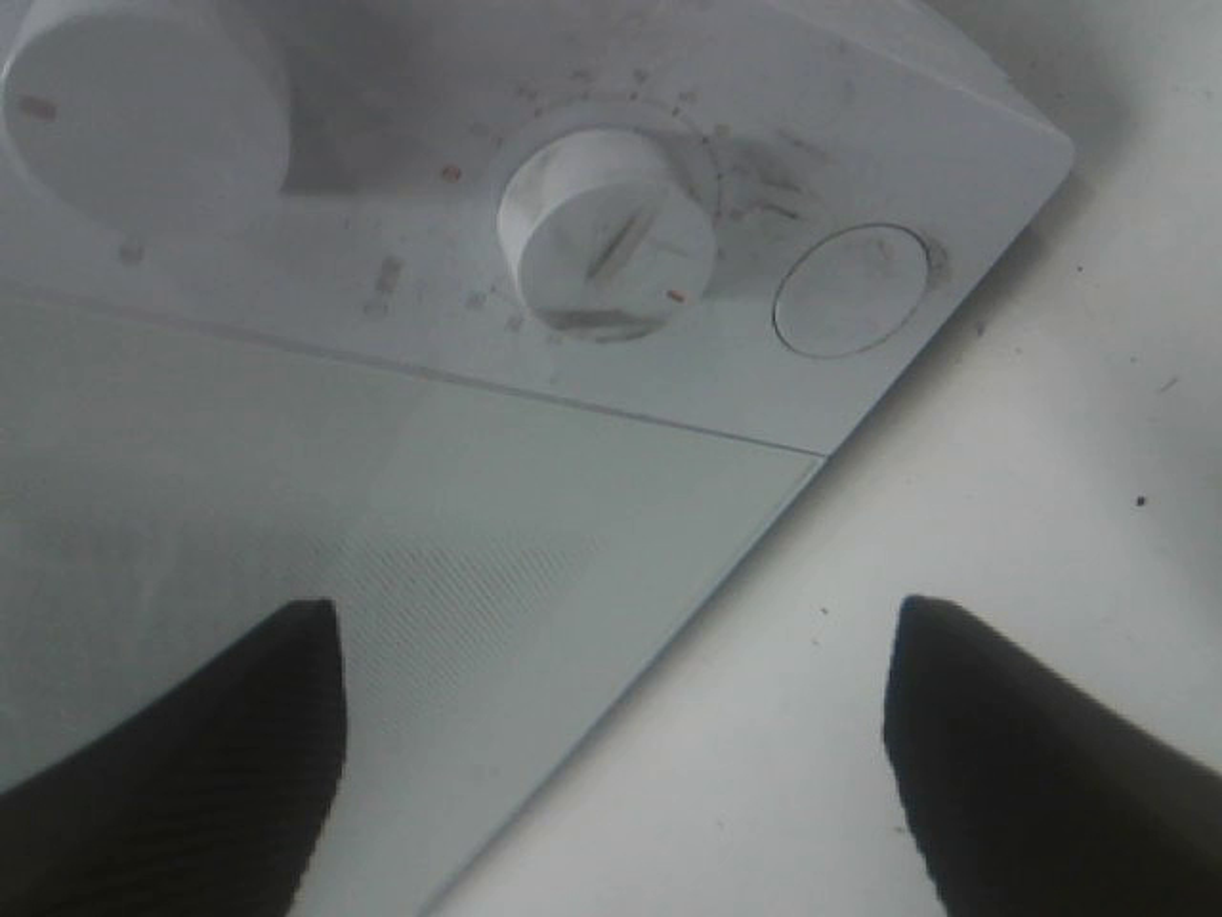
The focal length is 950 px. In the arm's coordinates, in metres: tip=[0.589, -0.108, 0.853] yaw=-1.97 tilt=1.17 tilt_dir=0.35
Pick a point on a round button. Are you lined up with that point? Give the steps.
Round button: at (850, 295)
Spot straight below the gripper: (1150, 716)
Error right in the picture ~ -0.020 m
Error up in the picture ~ 0.086 m
Picture right, in the arm's axes = (cos(yaw), sin(yaw)) = (cos(-1.97), sin(-1.97)) = (-0.389, -0.921)
Picture up, in the arm's axes = (-sin(yaw), cos(yaw)) = (0.921, -0.389)
Move = error right * picture right + error up * picture up = -0.020 * (-0.389, -0.921) + 0.086 * (0.921, -0.389) = (0.087, -0.015) m
Goal = tip + move = (0.589, -0.108) + (0.087, -0.015) = (0.676, -0.123) m
Length of the move = sqrt(0.087**2 + (-0.015)**2) = 0.088 m
Lined up (within 0.02 m)? 0.088 >= 0.02, so no
